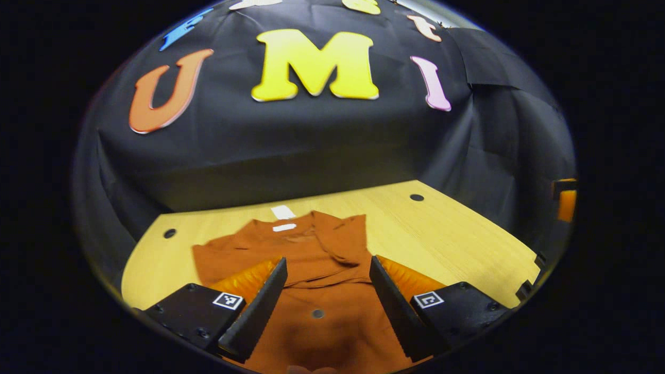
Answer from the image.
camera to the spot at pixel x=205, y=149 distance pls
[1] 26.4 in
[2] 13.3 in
2
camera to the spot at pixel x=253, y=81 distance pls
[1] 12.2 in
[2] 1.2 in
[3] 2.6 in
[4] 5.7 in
1
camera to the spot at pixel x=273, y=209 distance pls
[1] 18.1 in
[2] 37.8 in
1
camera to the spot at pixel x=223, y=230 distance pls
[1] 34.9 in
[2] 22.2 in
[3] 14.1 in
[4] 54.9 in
3
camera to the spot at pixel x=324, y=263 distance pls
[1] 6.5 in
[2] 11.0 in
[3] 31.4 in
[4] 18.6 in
2
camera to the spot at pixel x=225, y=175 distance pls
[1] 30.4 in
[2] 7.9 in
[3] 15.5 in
3
